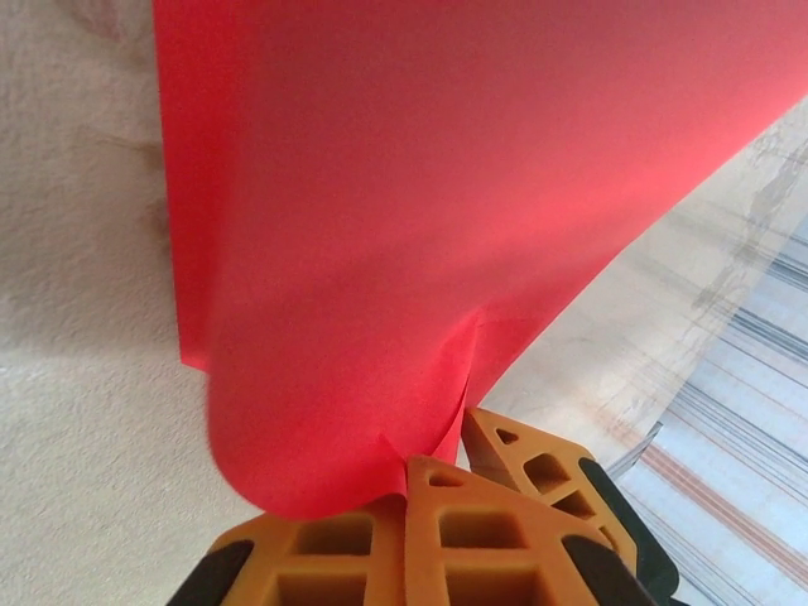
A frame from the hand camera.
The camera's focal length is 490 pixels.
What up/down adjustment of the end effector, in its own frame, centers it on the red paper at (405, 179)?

The TCP, moving up or down in the gripper frame to center on the red paper at (405, 179), needs to go 5.1 cm up.

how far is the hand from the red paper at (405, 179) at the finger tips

The red paper at (405, 179) sits 5.8 cm from the gripper's fingertips.

